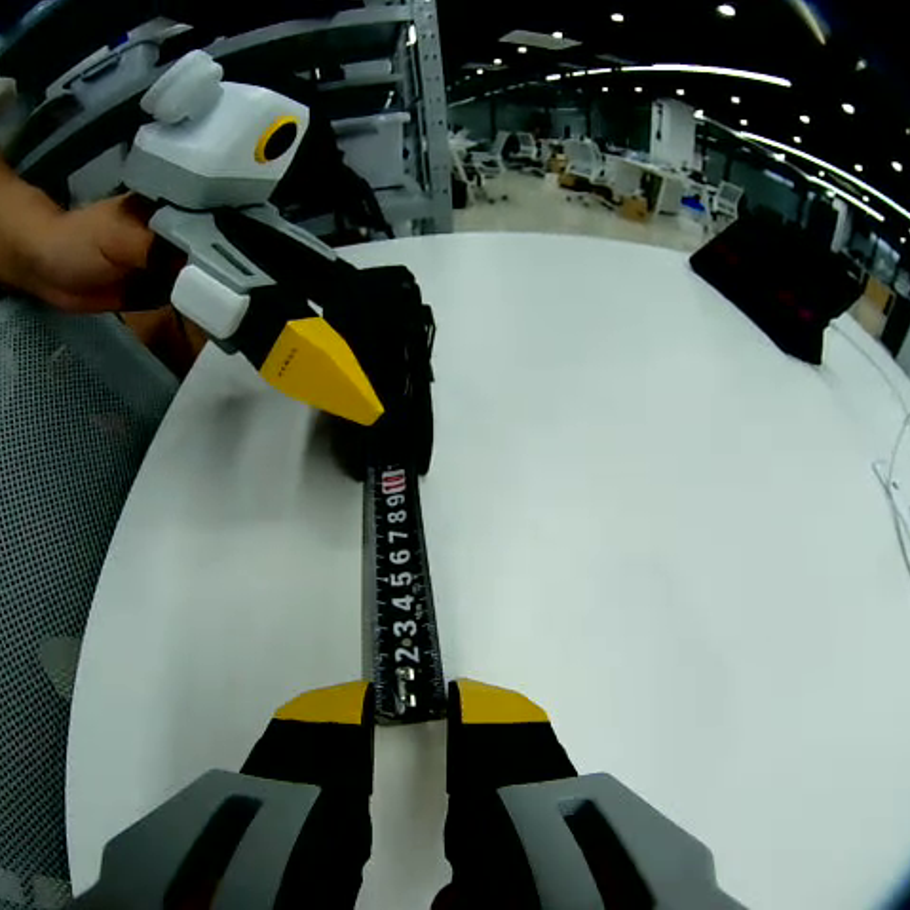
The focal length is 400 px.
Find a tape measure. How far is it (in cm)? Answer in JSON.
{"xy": [403, 671], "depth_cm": 11.5}
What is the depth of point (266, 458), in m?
0.212
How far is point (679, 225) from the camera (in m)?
2.677
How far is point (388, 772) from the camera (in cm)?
11.4
